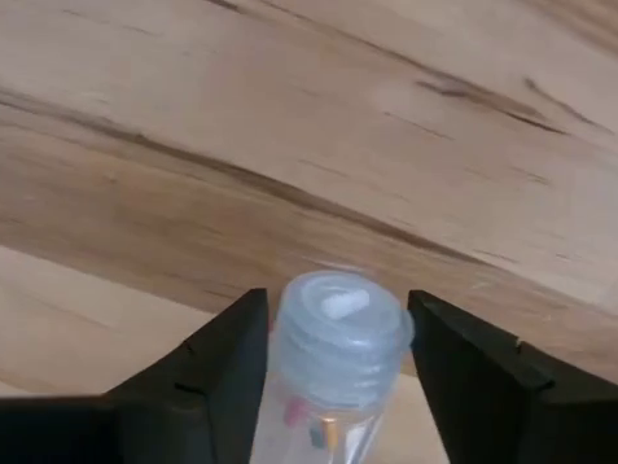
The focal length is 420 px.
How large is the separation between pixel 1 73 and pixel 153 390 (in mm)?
80

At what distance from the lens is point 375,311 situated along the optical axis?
10.3 cm

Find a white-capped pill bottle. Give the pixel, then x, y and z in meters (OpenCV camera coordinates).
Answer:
[338, 338], at (0.007, 0.025, 0.098)

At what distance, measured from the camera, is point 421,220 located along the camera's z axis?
10.8 centimetres

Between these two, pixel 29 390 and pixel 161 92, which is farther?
pixel 29 390

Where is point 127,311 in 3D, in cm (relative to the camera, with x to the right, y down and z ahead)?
(-5.2, 2.3, 11.9)

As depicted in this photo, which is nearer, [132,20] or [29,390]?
[132,20]

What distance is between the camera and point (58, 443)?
3.5 centimetres

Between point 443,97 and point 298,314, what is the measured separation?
6.1 centimetres

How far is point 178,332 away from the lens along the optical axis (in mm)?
122

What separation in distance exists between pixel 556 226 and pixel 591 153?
20 mm

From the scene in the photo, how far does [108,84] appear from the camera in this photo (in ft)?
0.30

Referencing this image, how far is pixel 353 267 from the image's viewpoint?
0.11 metres

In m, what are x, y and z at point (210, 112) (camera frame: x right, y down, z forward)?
(-0.022, -0.027, 0.095)

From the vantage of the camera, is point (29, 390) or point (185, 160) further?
point (29, 390)

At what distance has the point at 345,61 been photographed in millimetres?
91

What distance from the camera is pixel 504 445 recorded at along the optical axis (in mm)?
64

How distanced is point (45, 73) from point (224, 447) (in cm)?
8.6
